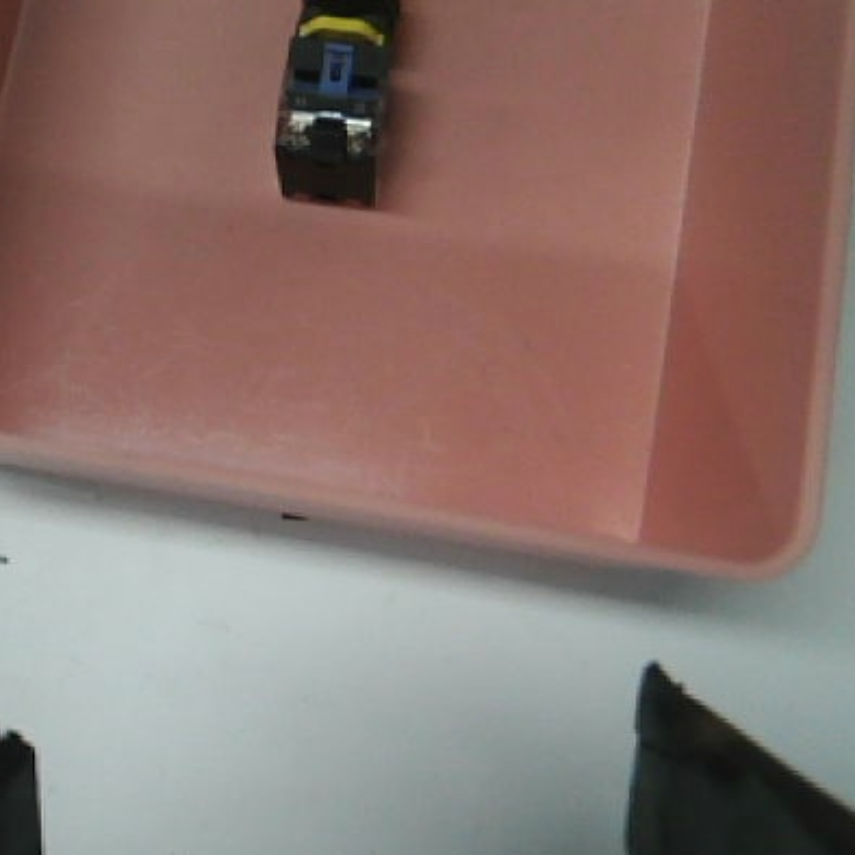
The side offset from the fingertips to the button @ 335,100 works out to 4mm to the right.
Seen from the camera, the button @ 335,100 lies at a depth of 305mm.
